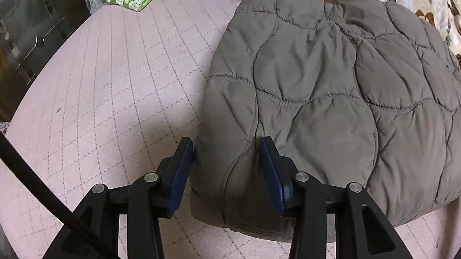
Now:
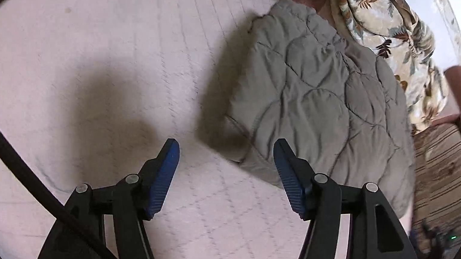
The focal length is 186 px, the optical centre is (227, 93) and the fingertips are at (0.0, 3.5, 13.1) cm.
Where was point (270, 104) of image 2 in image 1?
[237, 159]
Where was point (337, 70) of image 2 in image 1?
[334, 57]
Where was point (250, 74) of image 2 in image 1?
[205, 131]
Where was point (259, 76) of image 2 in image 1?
[218, 127]
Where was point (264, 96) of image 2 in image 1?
[228, 154]
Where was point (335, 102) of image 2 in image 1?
[344, 105]
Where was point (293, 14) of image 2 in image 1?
[255, 12]
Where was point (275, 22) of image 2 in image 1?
[232, 36]
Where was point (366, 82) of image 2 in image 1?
[384, 46]
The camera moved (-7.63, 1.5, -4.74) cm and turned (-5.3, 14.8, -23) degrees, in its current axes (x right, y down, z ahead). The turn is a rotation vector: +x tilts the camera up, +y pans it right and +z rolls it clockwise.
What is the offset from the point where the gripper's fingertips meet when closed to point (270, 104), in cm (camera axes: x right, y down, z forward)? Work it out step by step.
Match in image 1: (237, 159)
Lens distortion: small
Corrected for the turn = (237, 159) rotated by (5.3, -14.8, 23) degrees = (166, 132)
Disparity in x = 166 - 270 = -104 px
Pixels from centre = 166 - 227 = -61 px
Depth = (focal length × move right - pixels from centre × move ahead) / disparity = (186 × (-7.63) - (-61) × (-4.74)) / (-104) = (-1419.18 - 289.14) / (-104) = -1708.32 / (-104) = 16.4 cm
Right of the camera = (x - centre x) × depth / focal length = (270 - 227) × 16.4 / 186 = 3.8 cm
Down from the camera = (y - centre y) × depth / focal length = (104 - 93) × 16.4 / 186 = 1.0 cm
From the fingertips = (right, down, depth) - fingertips = (3.8, 1.0, 16.4) - (0.0, 3.5, 13.1) = (3.8, -2.5, 3.3) cm
Would the fingertips close on that exact spot? no
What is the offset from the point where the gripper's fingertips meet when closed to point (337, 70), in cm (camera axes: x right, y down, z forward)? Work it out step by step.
Match in image 1: (334, 57)
Lens distortion: too large to triangulate
Estimated depth ≈ 20.9 cm
Right of the camera ≈ 14.3 cm
Down from the camera ≈ -3.0 cm
From the fingertips = (right, down, depth) - fingertips = (14.3, -3.0, 20.9) - (0.0, 3.5, 13.1) = (14.3, -6.5, 7.8) cm
Would the fingertips close on that exact spot? no
